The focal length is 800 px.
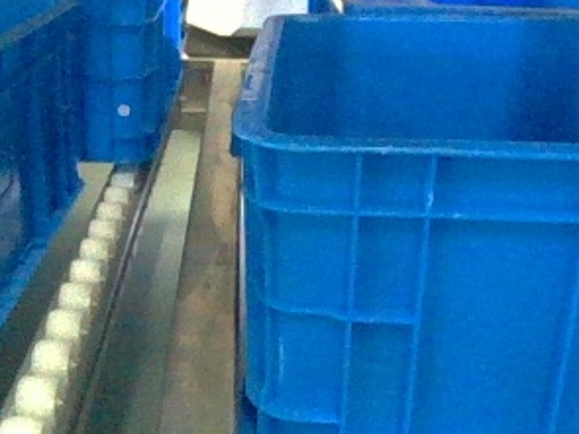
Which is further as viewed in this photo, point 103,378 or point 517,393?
point 103,378

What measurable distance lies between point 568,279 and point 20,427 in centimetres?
27.5

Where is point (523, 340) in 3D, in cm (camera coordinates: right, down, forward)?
(9.9, 5.3, 34.3)

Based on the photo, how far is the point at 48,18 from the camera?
581mm

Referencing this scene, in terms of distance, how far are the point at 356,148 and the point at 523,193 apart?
0.225 ft

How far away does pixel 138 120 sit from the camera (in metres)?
0.740

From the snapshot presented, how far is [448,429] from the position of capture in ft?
1.185

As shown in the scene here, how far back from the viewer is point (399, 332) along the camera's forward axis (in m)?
0.343

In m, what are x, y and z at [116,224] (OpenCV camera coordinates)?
(-0.146, 0.007, 0.666)

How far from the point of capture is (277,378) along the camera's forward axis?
35.7cm

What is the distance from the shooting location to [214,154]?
0.690 meters

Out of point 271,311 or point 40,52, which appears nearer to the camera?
point 271,311

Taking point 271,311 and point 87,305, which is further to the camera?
point 87,305

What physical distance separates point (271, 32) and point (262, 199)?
0.272m

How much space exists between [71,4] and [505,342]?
47.2 centimetres

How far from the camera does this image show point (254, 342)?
1.190 ft

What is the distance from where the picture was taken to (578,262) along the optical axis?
1.072ft

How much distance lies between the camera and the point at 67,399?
0.449 metres

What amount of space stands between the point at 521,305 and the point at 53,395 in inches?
10.09

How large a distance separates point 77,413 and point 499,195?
26.8cm

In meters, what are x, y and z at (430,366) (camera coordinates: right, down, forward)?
(0.061, 0.065, 0.349)
